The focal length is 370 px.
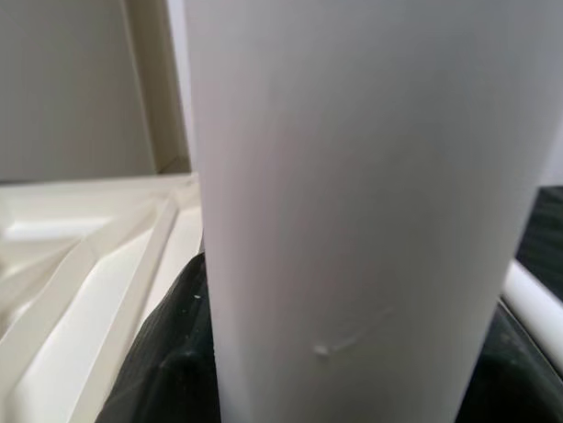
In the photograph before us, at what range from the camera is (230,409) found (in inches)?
2.37

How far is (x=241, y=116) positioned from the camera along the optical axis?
4.9 centimetres

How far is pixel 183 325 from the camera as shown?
6.1 cm

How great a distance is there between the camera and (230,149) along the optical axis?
0.052 meters

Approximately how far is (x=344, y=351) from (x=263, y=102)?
3.9cm

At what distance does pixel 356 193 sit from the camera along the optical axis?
4.7 cm

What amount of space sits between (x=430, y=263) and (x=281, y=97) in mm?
31

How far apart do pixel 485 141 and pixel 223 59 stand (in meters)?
0.035

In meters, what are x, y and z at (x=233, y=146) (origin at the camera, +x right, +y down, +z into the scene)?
(-0.007, -0.009, 0.051)

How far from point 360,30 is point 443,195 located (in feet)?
0.076

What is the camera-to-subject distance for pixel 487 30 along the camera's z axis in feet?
0.138

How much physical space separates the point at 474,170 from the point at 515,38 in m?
0.016

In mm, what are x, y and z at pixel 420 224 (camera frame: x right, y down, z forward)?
(19, 2, 50)

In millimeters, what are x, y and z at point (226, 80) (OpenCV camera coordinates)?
(-7, -17, 49)

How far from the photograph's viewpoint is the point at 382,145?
1.77 inches

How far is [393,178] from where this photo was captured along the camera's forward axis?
0.153 ft

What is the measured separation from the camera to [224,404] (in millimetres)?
61

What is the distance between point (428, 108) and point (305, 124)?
1.5 centimetres
